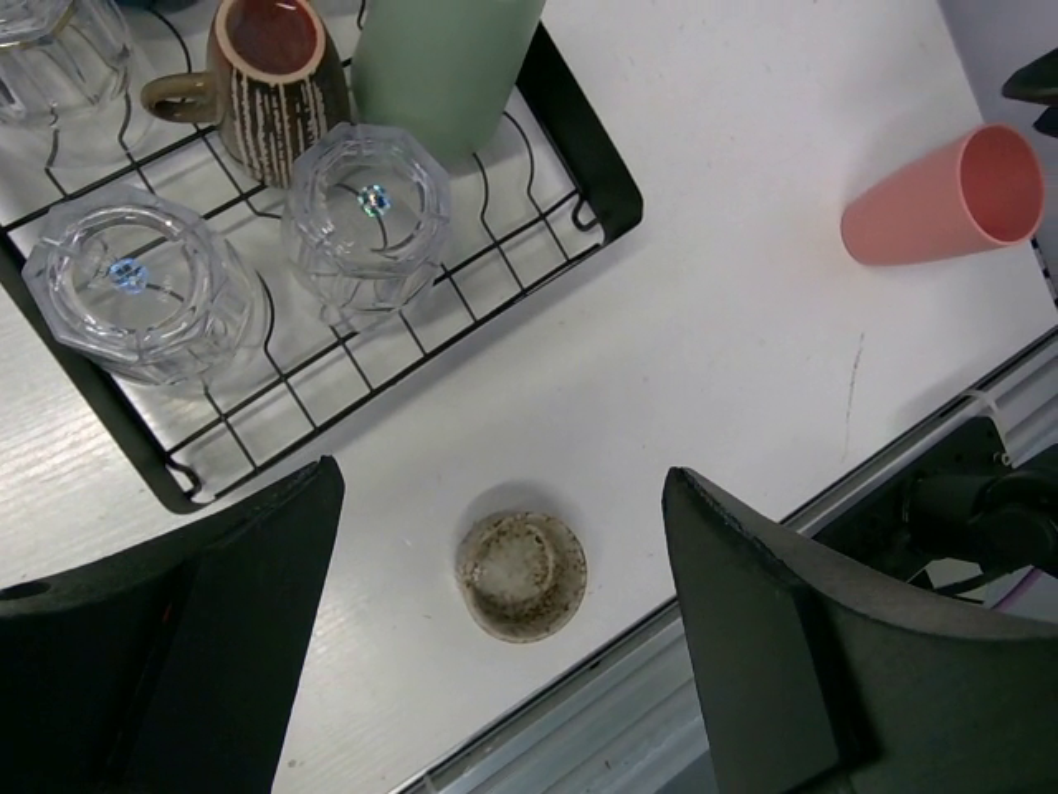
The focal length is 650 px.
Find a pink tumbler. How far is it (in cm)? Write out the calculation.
Pixel: (934, 215)
Endpoints: (920, 158), (967, 253)
Span in pixels = sqrt((967 - 920)^2 + (253 - 158)^2) = 106 px
Real span: about 6.9 cm
Distance from the camera = focal length * real span / span in pixels = 650 * 6.9 / 106 = 42.3 cm
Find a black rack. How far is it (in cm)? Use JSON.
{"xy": [574, 224], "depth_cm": 41.7}
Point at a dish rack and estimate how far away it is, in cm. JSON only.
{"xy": [546, 197], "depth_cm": 41.3}
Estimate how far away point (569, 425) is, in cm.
41.3
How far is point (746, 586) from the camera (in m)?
0.09
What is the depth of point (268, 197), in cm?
35.8
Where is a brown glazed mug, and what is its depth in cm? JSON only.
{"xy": [273, 91], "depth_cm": 26.2}
